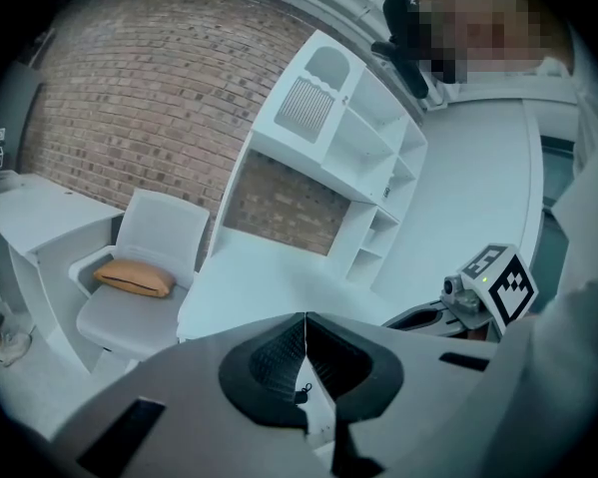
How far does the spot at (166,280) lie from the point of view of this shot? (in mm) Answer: 554 millimetres.
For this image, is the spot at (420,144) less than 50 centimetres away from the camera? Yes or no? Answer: No.
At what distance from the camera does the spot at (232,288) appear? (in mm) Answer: 434 millimetres.
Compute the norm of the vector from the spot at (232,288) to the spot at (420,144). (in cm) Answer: 141.1 centimetres.
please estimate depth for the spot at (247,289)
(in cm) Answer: 46.1 centimetres.
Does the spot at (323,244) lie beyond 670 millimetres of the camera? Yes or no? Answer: Yes.
